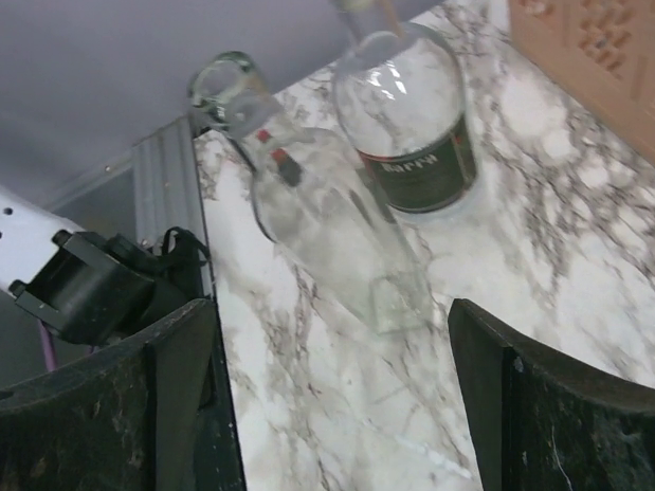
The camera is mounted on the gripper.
Input: what is distance of the surface at <122, 280> to the camera
[mm] Number only.
Output: 360
Input: distance from camera to the surface at <371, 359> (mm)? Number only.
Output: 373
Input: Range to the surface at <547, 185> (mm)? Number only.
Output: 377
Input: When you look at this picture and think about how far things are from the camera, which would you say is nearer, the surface at <317, 371> or the surface at <241, 101>?
Output: surface at <241, 101>
